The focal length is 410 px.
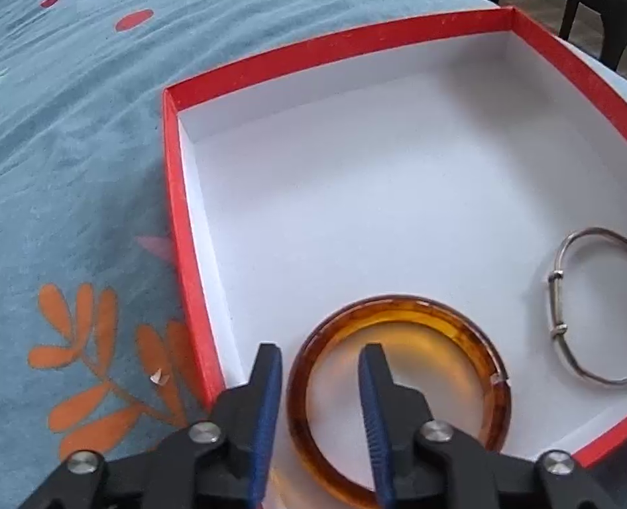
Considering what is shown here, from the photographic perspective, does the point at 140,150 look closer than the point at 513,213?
No

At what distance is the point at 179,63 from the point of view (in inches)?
10.29

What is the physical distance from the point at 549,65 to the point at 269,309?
0.19m

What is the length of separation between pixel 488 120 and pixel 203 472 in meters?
0.20

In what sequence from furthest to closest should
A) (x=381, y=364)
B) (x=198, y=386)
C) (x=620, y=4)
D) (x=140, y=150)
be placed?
1. (x=620, y=4)
2. (x=140, y=150)
3. (x=198, y=386)
4. (x=381, y=364)

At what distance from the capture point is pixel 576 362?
0.12 m

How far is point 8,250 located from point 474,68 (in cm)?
28.8

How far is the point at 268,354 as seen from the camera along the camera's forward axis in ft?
0.37

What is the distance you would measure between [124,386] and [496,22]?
0.851ft

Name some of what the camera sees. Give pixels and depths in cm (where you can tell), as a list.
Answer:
- thin silver bangle [619,305]
- amber bangle [466,333]
- red box [178,173]: 15.6 cm

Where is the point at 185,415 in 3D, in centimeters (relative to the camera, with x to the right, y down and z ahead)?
(-4.5, 5.7, 13.2)

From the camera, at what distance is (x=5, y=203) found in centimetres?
20.4

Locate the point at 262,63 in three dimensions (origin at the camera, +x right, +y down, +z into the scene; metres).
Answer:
(-0.025, -0.092, 0.181)

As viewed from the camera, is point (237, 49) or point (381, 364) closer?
point (381, 364)

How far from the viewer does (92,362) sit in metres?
0.14

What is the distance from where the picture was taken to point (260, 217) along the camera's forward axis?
176 mm

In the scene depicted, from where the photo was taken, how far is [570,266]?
146 millimetres

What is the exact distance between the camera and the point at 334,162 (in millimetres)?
188
